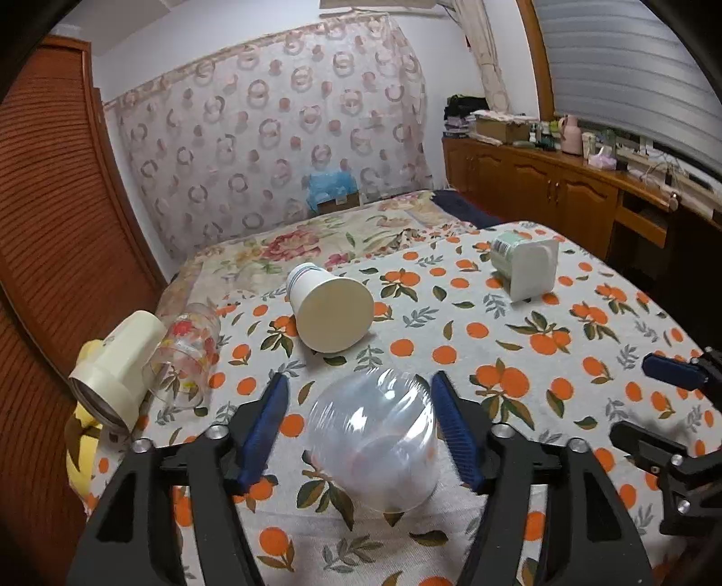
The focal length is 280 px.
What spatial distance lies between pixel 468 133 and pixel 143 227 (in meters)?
2.55

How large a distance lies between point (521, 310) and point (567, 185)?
1.28 metres

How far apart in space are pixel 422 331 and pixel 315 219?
4.104 ft

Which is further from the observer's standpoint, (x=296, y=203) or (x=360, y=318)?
(x=296, y=203)

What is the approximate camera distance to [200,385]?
21.7 centimetres

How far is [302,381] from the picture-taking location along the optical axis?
0.23 meters

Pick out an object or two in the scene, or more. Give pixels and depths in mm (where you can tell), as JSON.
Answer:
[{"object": "clear plastic cup", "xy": [377, 440]}, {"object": "white square container", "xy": [526, 264], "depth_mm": 236}, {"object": "cream flask", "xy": [120, 370]}, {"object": "white paper cup", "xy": [330, 311], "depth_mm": 229}, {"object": "printed glass", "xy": [190, 356]}]

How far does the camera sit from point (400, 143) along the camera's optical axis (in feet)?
6.02

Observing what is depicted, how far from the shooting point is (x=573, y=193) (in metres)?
0.96

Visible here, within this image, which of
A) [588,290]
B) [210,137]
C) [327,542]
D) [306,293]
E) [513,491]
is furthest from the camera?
[210,137]

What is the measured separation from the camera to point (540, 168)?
1119 mm

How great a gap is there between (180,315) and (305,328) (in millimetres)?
148

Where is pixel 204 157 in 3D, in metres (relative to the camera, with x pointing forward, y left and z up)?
(1.552, 1.121, 1.076)

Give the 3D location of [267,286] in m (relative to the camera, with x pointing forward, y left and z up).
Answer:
(0.917, 0.319, 0.070)

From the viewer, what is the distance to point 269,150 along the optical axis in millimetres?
1684

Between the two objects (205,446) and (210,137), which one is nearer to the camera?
(205,446)

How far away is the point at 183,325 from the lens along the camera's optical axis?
0.23 meters

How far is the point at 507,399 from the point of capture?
0.18 meters
